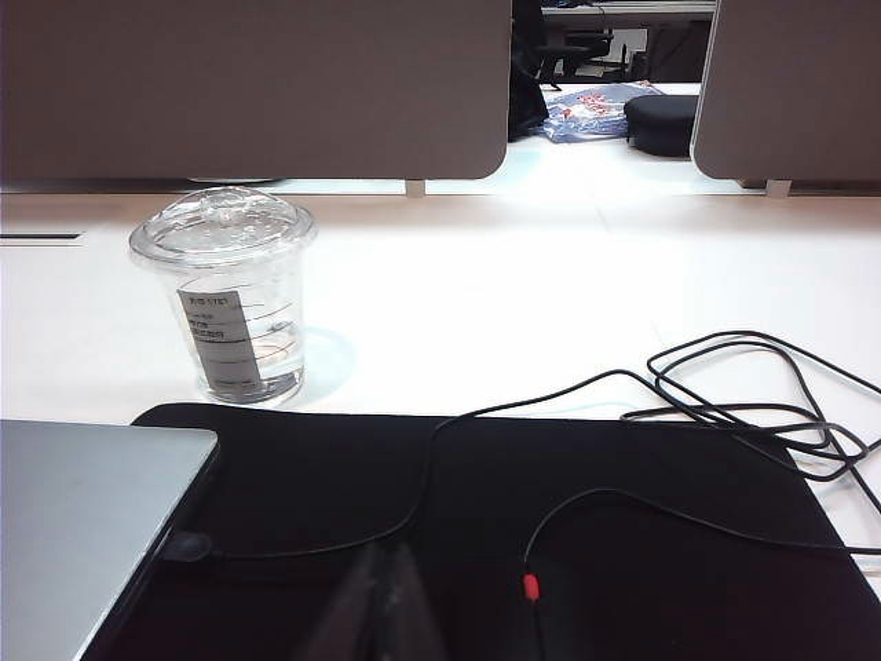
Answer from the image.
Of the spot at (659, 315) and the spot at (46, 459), the spot at (659, 315) is lower.
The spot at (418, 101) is 10.8cm above the table.
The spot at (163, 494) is 2.4cm above the table.
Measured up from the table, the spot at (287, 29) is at 17.6cm.
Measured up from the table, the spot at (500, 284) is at 0.0cm.
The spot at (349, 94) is 11.5cm above the table.
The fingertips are 14.8cm off the table.
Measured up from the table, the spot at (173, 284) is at 8.8cm.
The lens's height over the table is 22.8cm.
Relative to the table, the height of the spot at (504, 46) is 15.9cm.
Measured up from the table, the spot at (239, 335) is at 5.7cm.
